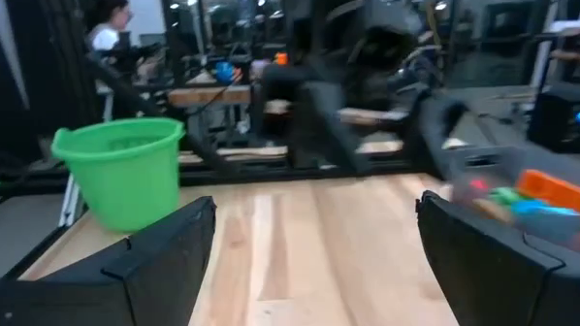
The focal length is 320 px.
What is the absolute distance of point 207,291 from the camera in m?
0.343

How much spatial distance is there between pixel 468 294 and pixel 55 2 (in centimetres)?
60.6

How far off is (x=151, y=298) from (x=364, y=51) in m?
0.235

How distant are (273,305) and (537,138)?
11.560ft

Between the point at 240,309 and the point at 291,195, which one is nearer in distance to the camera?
the point at 240,309

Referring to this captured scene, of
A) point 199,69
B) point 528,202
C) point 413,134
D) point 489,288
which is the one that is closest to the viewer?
point 489,288

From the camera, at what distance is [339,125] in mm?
218

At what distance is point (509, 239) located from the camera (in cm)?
7.1

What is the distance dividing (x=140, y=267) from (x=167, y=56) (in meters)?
2.021

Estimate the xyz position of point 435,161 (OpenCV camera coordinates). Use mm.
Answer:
(106, -1, 228)

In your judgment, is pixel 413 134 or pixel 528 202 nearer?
pixel 413 134

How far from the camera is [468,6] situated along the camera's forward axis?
15.189 feet

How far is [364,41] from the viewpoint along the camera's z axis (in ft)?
0.798

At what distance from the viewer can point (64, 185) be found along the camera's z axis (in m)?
0.566

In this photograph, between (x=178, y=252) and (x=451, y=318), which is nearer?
(x=178, y=252)

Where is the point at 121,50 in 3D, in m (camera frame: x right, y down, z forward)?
(-0.870, -0.580, 1.619)

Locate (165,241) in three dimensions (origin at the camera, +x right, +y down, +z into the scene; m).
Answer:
(-0.029, 0.018, 0.073)

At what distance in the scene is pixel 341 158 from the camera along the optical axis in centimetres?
21.1

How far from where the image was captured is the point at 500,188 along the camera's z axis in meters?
0.450

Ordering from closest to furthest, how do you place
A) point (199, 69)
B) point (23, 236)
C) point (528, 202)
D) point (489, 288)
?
point (489, 288) < point (528, 202) < point (23, 236) < point (199, 69)

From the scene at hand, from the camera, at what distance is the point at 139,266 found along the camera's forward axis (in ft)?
0.206

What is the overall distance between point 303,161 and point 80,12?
1.415 ft

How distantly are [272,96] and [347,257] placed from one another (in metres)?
0.238
